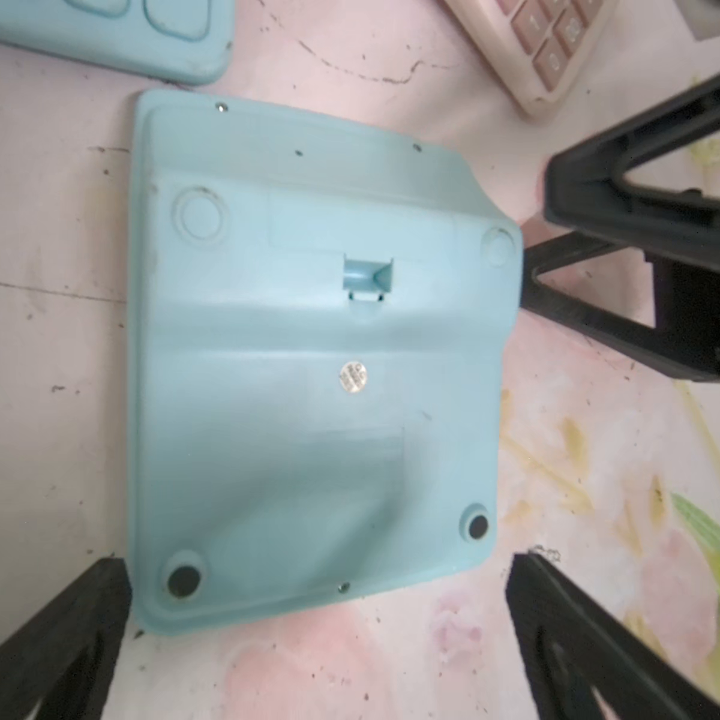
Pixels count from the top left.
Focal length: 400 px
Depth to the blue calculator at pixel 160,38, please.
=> Estimated at 5 inches.
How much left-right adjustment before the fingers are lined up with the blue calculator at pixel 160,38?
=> 2 inches to the left, approximately.
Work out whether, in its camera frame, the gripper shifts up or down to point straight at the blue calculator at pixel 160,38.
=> Up, in the camera frame.
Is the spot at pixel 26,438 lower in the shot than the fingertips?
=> No.
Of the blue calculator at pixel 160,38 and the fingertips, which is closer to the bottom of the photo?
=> The fingertips are nearer the bottom of the photo than the blue calculator at pixel 160,38.
